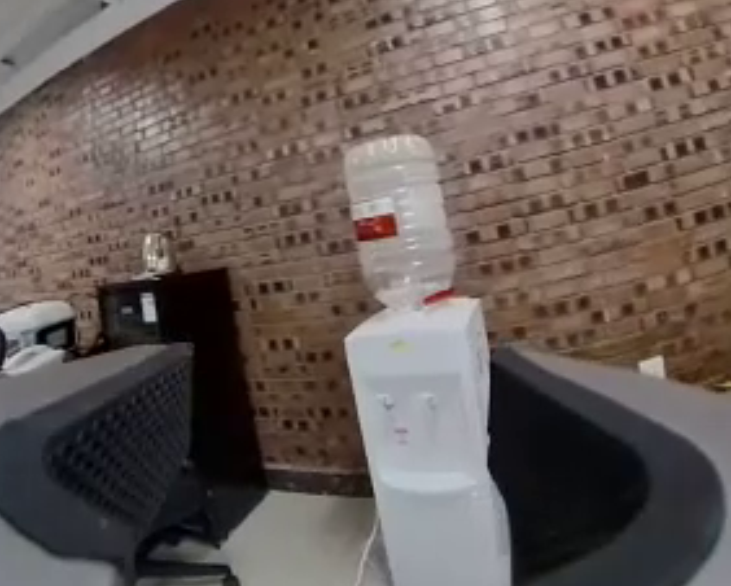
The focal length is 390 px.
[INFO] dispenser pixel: column 434, row 480
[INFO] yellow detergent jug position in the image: Can't see any yellow detergent jug.
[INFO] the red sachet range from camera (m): Not visible.
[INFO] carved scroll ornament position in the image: Not in view.
